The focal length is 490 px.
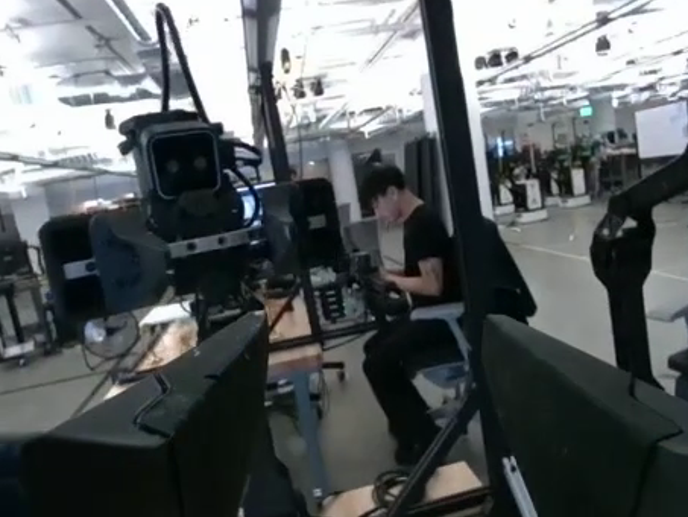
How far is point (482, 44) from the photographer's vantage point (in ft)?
18.386

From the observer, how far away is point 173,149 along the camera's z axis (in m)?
0.330

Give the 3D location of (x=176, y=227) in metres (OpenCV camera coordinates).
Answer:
(-0.109, -0.020, 0.318)

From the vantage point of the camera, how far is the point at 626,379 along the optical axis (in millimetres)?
75

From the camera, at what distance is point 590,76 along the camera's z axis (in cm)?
587.3

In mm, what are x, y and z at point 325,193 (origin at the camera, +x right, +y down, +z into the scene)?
(-14, -48, 370)

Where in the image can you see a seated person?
(418, 286)

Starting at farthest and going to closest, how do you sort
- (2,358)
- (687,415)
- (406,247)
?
(2,358) > (406,247) > (687,415)

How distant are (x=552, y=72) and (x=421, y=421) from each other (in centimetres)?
486.5

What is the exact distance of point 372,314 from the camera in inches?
83.47

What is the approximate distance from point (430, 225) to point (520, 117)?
13.024 feet

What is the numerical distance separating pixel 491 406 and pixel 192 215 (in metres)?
0.597

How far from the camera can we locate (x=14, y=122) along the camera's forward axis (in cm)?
508.0

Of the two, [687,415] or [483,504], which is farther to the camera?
[483,504]

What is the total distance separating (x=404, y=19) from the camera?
4968mm

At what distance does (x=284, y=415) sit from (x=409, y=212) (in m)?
1.435

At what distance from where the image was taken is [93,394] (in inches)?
157.92

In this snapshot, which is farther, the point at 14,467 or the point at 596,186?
the point at 596,186
